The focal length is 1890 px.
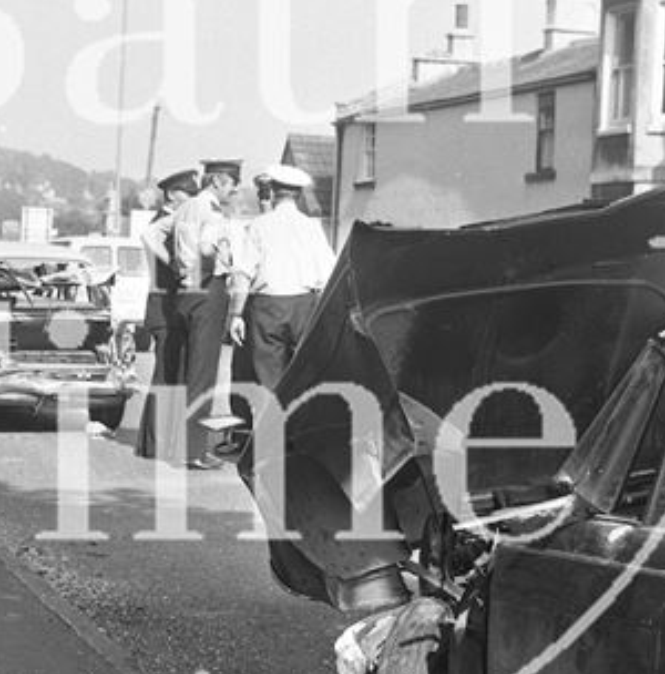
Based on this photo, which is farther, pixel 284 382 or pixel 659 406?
pixel 284 382

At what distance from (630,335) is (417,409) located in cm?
84

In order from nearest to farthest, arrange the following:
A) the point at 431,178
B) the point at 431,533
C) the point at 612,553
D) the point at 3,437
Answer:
1. the point at 612,553
2. the point at 431,533
3. the point at 3,437
4. the point at 431,178

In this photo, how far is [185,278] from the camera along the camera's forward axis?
1361cm

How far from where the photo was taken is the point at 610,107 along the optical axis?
35269 millimetres

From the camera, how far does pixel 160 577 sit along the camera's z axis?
9761 millimetres

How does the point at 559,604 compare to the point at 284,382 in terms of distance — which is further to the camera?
the point at 284,382

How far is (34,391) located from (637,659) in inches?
438

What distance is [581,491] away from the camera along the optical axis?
5.49 m

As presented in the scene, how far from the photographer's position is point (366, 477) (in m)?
6.57

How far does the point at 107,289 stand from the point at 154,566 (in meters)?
7.29

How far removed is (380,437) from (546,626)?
51.1 inches

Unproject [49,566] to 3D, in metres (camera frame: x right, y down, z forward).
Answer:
(-1.49, 1.21, 9.93)

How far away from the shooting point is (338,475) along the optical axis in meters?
6.67

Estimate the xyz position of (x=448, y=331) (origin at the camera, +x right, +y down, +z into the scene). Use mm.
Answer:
(439, -22, 7199)

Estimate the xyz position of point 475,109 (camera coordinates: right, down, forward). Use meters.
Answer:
(3.31, -5.27, 43.94)

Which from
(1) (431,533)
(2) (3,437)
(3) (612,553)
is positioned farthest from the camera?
(2) (3,437)

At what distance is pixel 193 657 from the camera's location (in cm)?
811

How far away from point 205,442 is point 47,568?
166 inches

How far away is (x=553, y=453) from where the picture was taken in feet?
23.6

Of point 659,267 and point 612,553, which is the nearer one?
point 612,553

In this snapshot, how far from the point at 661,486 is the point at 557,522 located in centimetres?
47

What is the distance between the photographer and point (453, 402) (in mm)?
7268
